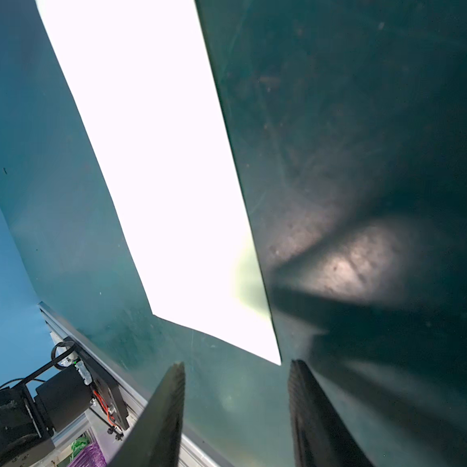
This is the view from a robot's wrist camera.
[request] For a straight-on approach to the paper located at [129, 49], what lateral and vertical repositioning does the gripper need first?
[reply] Jog 39 millimeters to the left and 97 millimeters up.
[request] What forward advance puts the fingertips level with the paper located at [129, 49]?
[reply] 66 millimeters from the fingertips.
